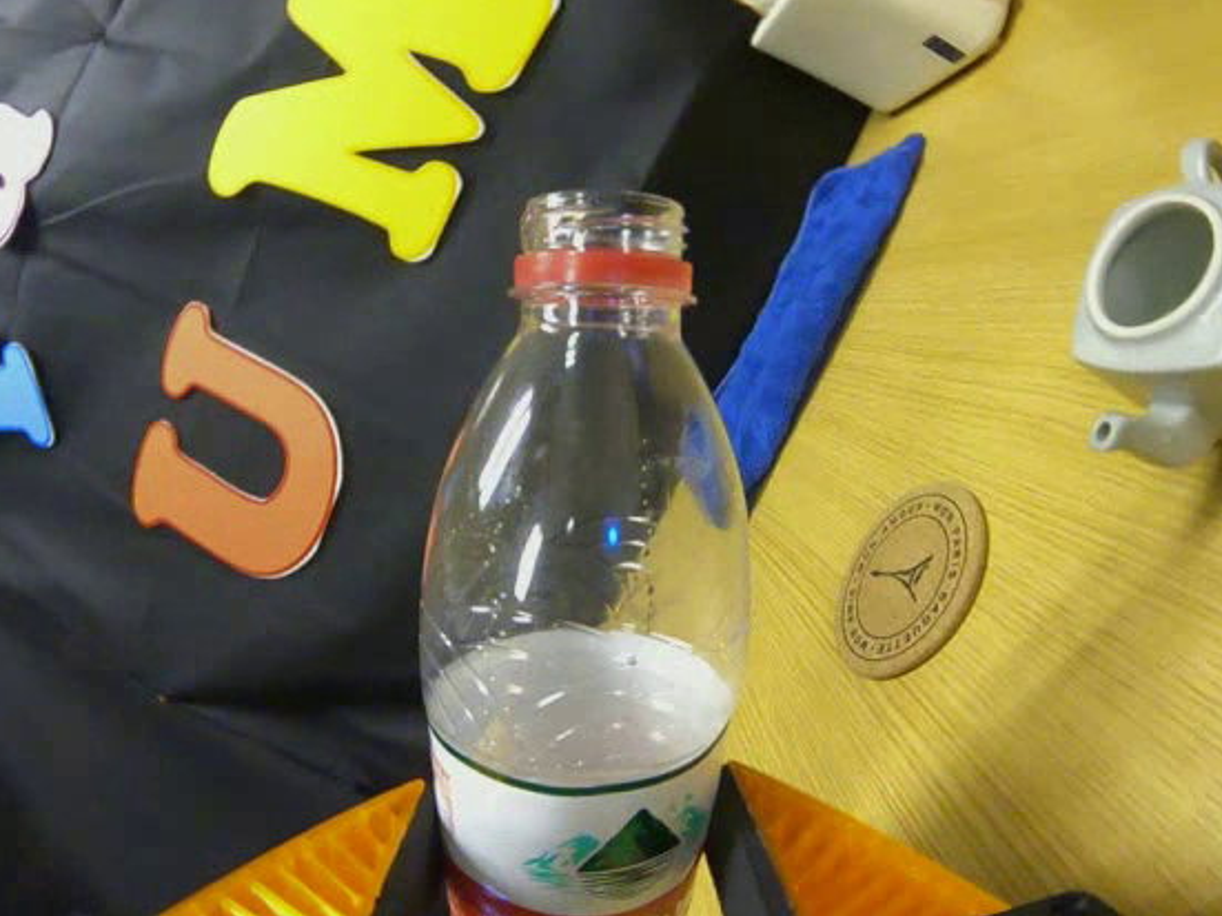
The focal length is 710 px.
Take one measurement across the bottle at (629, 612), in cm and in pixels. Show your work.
Physical size ≈ 5.3 cm
Edge pixels: (422, 612), (748, 612)
Size in pixels = 748 - 422 = 326 px
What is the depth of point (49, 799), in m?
0.594
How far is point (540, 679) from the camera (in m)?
0.104
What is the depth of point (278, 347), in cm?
68.2
